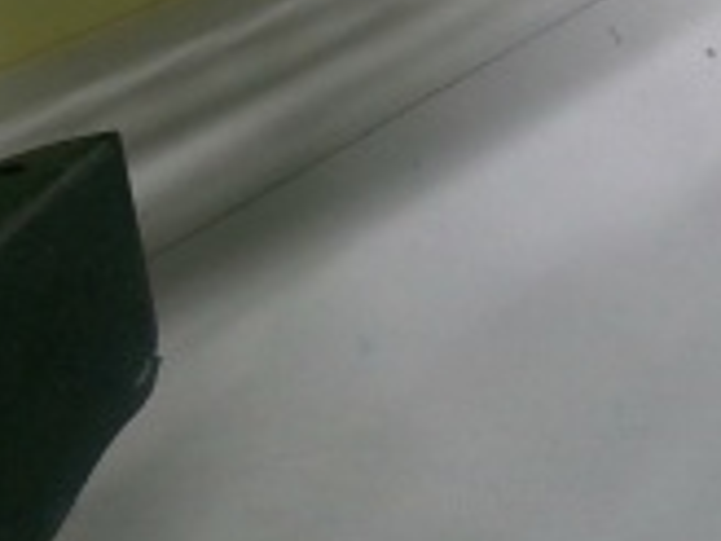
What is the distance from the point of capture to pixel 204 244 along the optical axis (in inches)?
5.03

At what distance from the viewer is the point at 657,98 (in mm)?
134

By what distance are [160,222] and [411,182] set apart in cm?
3.3

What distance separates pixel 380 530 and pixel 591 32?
0.076 metres

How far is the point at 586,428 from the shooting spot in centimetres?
12.0

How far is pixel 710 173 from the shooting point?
0.427 ft

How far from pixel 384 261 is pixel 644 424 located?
0.040 meters

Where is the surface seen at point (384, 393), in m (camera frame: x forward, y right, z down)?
(0.121, 0.003, 0.015)

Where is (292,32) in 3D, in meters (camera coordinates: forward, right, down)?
(0.137, -0.009, -0.033)

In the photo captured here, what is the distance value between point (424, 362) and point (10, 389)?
0.188 feet

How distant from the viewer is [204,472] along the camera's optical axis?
0.119 metres

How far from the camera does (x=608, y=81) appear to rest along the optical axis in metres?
0.135

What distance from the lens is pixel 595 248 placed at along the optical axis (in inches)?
4.99

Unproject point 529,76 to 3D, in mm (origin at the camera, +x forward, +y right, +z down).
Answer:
(135, 24, -28)

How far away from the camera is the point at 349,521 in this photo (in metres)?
0.117

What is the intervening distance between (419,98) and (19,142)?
52 mm

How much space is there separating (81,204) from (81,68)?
0.193 ft

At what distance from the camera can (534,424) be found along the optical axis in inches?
4.72
